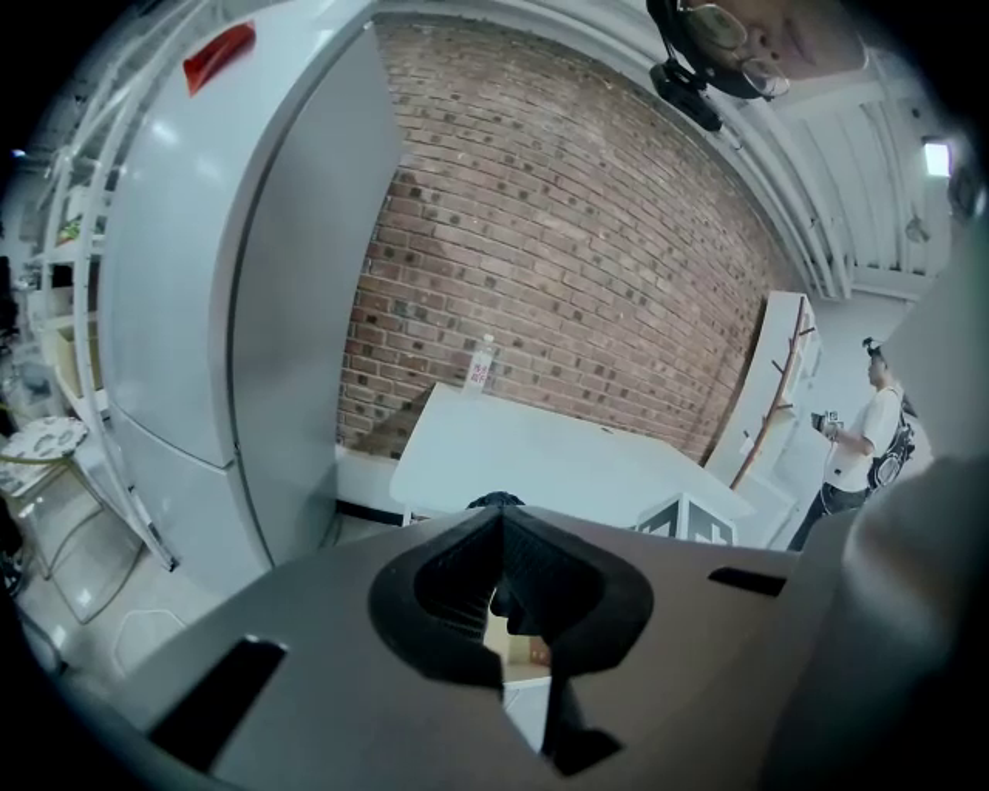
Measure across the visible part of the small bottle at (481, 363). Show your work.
True span ≈ 19.7 cm
Opposite edges: (472, 393), (490, 335)
Span in the image = √((490 − 472)² + (393 − 335)²) = 61 px
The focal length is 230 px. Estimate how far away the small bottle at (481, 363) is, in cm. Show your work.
Depth = focal length × true span ÷ span in the image = 230 × 19.7 ÷ 61 = 74.3 cm
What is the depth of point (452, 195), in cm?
65.1
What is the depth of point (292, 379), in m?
0.435
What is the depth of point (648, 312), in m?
0.890
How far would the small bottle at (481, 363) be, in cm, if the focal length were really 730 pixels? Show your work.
Depth = focal length × true span ÷ span in the image = 730 × 19.7 ÷ 61 = 235.8 cm
